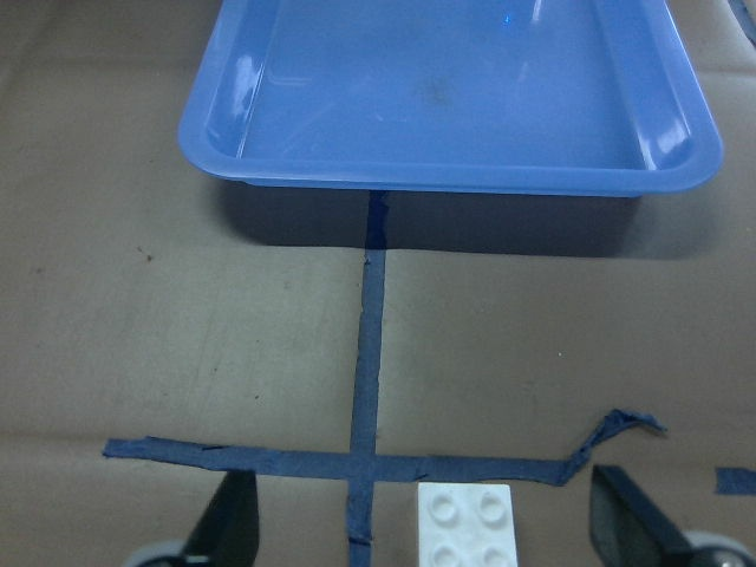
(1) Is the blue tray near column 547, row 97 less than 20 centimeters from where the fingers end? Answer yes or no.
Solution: No.
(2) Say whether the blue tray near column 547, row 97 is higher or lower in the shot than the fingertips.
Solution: Higher.
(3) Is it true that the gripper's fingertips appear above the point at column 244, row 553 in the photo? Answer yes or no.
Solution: Yes.
